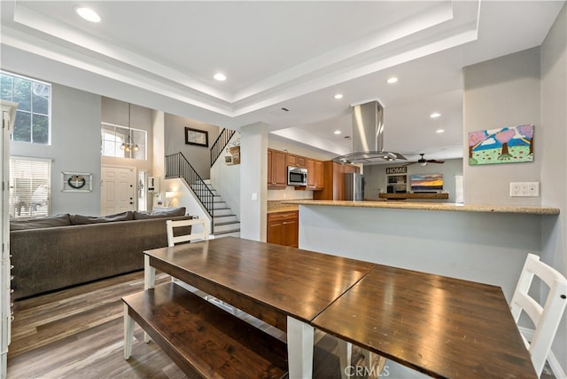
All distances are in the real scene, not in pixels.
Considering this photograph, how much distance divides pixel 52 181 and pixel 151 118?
3568mm

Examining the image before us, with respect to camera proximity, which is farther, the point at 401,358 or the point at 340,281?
the point at 340,281

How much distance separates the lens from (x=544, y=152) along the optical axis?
6.01ft

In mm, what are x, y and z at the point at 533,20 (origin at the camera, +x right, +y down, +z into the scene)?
(1765, -1187, 1653)

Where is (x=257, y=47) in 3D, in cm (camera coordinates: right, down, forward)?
(-27, -148, 245)

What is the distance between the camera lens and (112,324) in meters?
2.20

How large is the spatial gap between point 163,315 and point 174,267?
1.04 ft

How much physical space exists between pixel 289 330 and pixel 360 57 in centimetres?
252

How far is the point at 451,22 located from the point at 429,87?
891mm

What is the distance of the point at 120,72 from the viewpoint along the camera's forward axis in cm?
262

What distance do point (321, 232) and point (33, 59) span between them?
3464 millimetres

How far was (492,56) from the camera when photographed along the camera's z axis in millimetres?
2082

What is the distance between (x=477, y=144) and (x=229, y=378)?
2626mm

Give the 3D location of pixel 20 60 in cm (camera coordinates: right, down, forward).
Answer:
(-250, -122, 223)

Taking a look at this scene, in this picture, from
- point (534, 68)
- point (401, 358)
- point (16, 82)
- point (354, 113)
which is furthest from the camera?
point (16, 82)

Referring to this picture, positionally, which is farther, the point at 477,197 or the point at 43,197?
the point at 43,197

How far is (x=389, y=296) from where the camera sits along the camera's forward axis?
112 centimetres

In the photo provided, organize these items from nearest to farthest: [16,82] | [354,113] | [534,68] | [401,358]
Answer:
[401,358] → [534,68] → [354,113] → [16,82]

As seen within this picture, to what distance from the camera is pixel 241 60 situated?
8.80 ft

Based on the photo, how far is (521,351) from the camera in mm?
745

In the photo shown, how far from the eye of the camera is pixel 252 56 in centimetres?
260

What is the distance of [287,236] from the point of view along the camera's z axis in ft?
16.9
